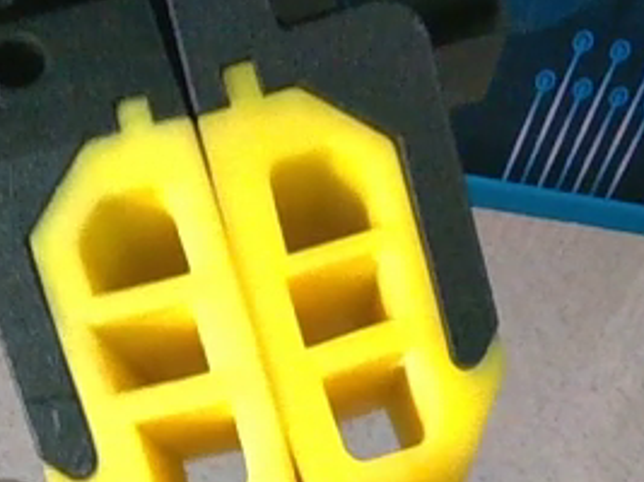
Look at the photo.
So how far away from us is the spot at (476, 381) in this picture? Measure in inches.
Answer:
Its depth is about 4.1 inches.
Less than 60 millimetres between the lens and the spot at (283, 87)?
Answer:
no
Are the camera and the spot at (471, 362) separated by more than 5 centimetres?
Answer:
yes
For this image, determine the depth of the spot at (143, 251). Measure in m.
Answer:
About 0.107 metres.
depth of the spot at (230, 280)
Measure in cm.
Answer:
Estimated at 10.0 centimetres.
